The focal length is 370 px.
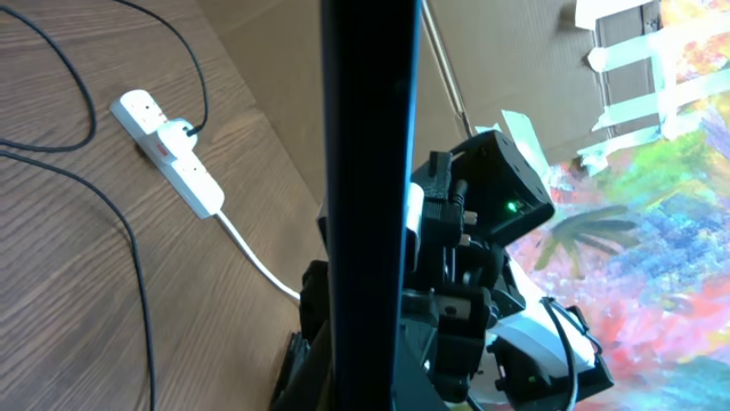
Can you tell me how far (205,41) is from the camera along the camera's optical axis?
0.773 metres

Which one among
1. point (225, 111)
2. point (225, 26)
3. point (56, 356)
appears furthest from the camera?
point (225, 26)

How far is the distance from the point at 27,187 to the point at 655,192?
122.9cm

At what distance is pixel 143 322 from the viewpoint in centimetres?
43.7

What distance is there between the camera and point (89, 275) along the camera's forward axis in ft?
1.304

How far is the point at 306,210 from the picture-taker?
0.931m

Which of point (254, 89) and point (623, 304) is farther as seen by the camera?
point (623, 304)

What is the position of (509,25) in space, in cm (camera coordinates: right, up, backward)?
(30.1, 37.9, -77.4)

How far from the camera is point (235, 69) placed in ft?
2.764

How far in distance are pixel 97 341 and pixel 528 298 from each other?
1.423 ft

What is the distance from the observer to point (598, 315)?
3.850 feet

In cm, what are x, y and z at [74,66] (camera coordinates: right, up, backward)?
(-37.1, 17.8, -46.8)

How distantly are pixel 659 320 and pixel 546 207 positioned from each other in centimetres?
128.3

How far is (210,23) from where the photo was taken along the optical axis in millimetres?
808

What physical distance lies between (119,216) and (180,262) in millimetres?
103

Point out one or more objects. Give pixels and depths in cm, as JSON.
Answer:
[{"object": "socket", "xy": [171, 154], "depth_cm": 50.7}]

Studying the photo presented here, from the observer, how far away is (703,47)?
77.1 cm

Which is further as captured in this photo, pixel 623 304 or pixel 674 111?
pixel 623 304
